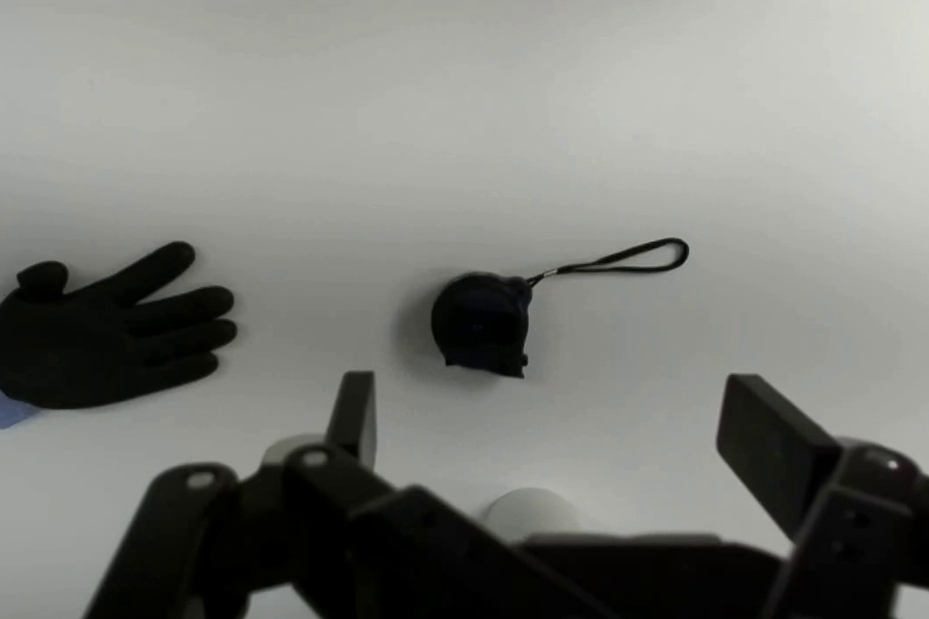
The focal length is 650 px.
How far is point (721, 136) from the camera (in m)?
0.390
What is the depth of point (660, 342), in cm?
42.3
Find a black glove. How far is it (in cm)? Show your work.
Location: (81, 349)
Endpoints: (100, 281), (118, 401)
Size in pixels = √((118 - 100)² + (401 - 281)²) = 121 px
Physical size ≈ 7.8 cm
Depth = focal length · physical size / size in pixels = 650 · 7.8 / 121 = 41.9 cm
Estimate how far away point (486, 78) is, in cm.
38.6
